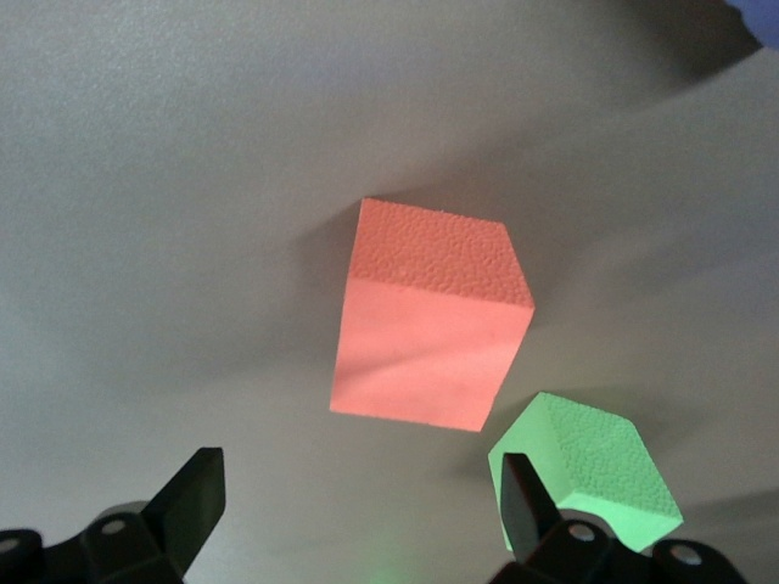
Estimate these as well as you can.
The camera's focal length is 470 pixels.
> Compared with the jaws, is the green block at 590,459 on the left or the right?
right
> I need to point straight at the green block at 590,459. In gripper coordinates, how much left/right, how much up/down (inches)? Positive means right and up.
(4.1, -0.8)
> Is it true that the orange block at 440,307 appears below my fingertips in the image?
no
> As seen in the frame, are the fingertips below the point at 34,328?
yes
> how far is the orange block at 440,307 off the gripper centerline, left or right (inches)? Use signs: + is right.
1.0
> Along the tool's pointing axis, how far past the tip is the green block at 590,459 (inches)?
2.3
